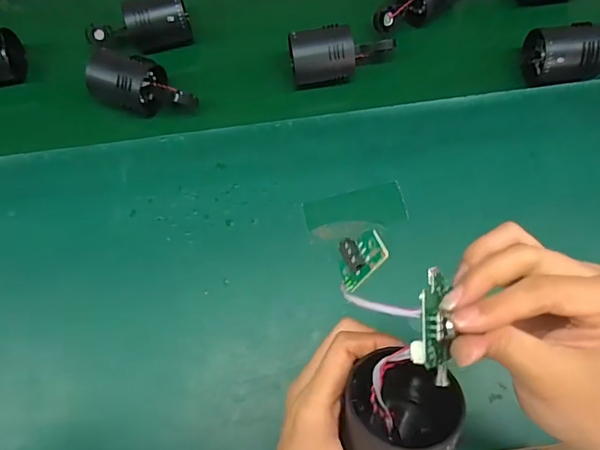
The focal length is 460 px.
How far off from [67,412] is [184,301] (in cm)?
13.8

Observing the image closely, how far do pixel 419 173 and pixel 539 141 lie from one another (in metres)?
0.133

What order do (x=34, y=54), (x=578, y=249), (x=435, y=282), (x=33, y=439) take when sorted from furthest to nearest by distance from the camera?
1. (x=34, y=54)
2. (x=578, y=249)
3. (x=33, y=439)
4. (x=435, y=282)

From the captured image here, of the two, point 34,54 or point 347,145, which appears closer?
point 347,145

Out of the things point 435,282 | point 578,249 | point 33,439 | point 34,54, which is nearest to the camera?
point 435,282

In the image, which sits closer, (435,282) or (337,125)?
(435,282)

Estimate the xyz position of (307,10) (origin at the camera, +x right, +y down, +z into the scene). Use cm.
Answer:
(1.7, -48.7, 104.6)

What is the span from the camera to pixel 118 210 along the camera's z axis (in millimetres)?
476

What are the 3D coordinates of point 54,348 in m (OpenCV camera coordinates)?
(-0.227, 0.114, 0.426)

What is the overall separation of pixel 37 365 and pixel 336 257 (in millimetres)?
292

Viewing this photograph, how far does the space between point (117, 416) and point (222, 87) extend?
35.71 inches

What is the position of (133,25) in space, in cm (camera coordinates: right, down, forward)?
(-18.6, -22.4, 51.7)

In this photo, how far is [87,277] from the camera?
45.1 centimetres

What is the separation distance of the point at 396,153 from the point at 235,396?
0.289 meters

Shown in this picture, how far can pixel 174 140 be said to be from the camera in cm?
50.7

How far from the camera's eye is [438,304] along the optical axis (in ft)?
0.696

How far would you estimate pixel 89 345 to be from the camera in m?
0.427

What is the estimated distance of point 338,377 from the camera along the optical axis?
0.769 ft

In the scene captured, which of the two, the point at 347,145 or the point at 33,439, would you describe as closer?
the point at 33,439

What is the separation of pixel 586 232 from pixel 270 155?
0.326 m

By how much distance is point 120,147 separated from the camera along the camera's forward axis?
1.648ft

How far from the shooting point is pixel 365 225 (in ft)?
1.503

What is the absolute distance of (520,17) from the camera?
24.58 inches
